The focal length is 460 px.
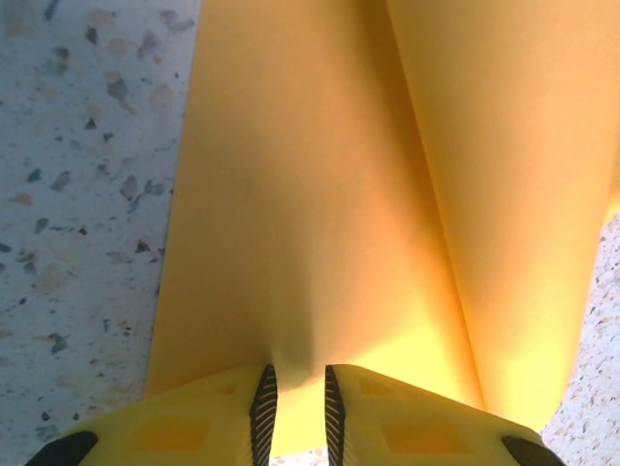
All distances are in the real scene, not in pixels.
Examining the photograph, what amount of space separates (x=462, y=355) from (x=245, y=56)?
0.094 metres

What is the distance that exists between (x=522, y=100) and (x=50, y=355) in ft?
0.314

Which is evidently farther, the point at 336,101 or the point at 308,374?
the point at 308,374

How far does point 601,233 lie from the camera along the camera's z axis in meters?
0.128

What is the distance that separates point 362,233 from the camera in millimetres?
92

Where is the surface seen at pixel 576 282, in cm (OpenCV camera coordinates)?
(6.7, 1.2, 11.7)

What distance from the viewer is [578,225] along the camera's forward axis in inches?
4.25

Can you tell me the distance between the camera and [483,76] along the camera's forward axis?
84mm

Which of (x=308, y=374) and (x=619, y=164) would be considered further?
(x=619, y=164)

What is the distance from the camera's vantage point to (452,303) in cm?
11.2

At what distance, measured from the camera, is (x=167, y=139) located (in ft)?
0.216

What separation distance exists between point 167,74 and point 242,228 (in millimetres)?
28

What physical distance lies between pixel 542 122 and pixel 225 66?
0.065 metres

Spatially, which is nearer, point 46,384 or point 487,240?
point 46,384

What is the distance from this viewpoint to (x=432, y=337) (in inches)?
4.45

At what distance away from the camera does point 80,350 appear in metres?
0.073

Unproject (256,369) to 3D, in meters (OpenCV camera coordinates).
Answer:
(-0.010, 0.026, 0.086)

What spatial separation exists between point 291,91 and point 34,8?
0.037m

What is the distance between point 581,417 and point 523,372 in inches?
2.63

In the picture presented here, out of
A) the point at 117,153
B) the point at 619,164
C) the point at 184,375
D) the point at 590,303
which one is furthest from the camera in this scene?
the point at 590,303

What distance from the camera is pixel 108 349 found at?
7.5 cm

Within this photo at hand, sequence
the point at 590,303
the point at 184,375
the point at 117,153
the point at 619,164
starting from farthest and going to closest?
1. the point at 590,303
2. the point at 619,164
3. the point at 184,375
4. the point at 117,153

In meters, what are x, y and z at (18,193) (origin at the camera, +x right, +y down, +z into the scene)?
(-0.040, -0.005, 0.060)
